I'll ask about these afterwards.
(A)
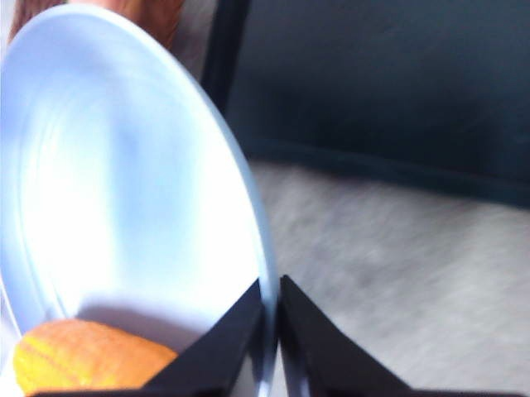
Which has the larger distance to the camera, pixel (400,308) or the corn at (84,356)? Pixel (400,308).
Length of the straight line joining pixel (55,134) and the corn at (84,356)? Best guess: 11.1 cm.
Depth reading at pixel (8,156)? I'd say 20.1 cm.
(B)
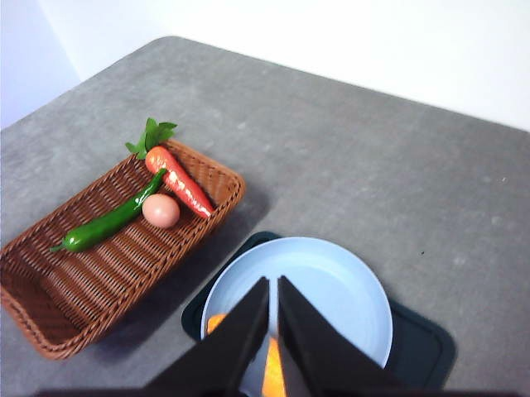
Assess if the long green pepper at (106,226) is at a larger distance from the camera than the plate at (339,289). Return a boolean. True
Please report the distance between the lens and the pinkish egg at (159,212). Its depth is about 49.5 cm.
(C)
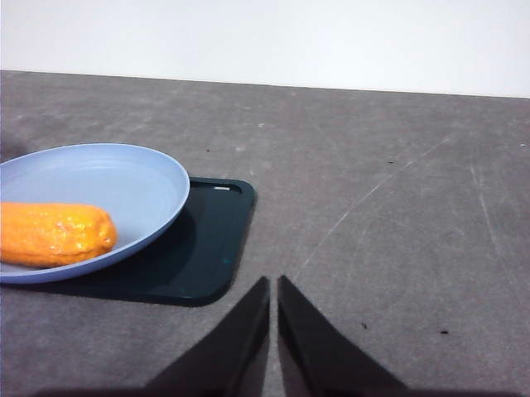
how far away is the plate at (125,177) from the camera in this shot About 38.7 cm.
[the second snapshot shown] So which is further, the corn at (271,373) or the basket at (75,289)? Farther: the basket
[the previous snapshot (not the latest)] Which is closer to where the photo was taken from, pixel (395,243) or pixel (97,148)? Pretty sure it's pixel (395,243).
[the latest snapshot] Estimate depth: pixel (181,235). Close to 32.4 cm.
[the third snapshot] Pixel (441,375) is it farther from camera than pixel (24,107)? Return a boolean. False
